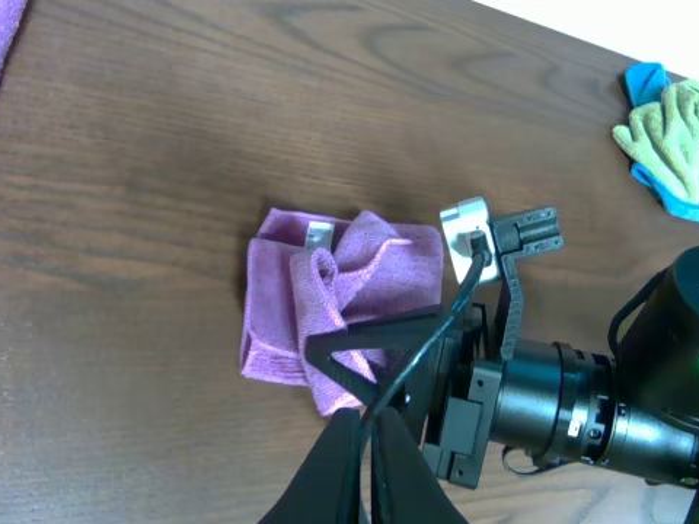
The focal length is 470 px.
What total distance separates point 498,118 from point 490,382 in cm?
36.7

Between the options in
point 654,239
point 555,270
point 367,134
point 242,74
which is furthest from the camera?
point 654,239

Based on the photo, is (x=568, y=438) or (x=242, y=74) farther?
(x=242, y=74)

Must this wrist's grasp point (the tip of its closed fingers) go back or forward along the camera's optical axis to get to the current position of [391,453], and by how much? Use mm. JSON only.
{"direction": "back", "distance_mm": 23}

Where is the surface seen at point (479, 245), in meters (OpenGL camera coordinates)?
(0.061, 0.008, -0.220)

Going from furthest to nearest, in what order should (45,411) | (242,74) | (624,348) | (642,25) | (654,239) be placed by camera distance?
(642,25), (654,239), (242,74), (45,411), (624,348)

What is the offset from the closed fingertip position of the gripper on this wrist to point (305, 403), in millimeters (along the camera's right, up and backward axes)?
(-31, -61, -221)

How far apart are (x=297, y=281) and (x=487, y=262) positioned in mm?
116

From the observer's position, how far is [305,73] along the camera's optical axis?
405 millimetres

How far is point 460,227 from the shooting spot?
0.223 metres

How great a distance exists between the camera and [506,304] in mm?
222

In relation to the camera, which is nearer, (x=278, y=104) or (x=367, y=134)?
(x=278, y=104)

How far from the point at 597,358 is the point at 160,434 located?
0.243 metres

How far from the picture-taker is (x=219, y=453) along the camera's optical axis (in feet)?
0.933

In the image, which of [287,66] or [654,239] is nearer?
[287,66]

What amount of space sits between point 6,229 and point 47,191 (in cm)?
3.2

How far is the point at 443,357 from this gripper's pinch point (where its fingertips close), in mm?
138

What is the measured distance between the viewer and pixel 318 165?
381mm

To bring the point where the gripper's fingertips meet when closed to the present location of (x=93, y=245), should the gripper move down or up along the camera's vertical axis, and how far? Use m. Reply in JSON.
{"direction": "up", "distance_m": 0.044}

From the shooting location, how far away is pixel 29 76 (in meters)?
0.308

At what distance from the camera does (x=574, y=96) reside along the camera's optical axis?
57.2 centimetres

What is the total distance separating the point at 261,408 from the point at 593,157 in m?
0.474

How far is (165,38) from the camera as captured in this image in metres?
0.359

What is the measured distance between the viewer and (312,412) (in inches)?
12.44

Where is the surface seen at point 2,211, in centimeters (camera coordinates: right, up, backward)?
(-20.1, 2.9, -27.7)

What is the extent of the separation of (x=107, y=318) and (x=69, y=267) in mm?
38

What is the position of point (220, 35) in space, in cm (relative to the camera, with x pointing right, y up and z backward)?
(-10.3, 18.1, -38.0)
